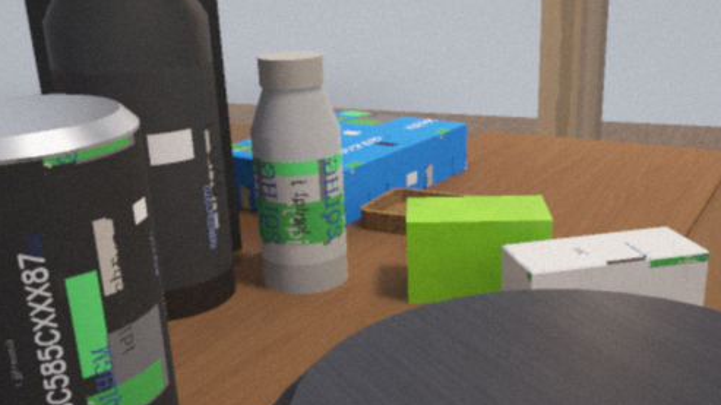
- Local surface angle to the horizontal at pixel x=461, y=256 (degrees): 90
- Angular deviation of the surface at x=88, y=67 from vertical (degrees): 1
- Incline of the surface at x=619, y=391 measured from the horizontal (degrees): 0
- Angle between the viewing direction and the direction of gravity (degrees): 73
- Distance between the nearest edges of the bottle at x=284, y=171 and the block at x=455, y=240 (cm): 3
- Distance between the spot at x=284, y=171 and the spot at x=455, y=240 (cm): 8
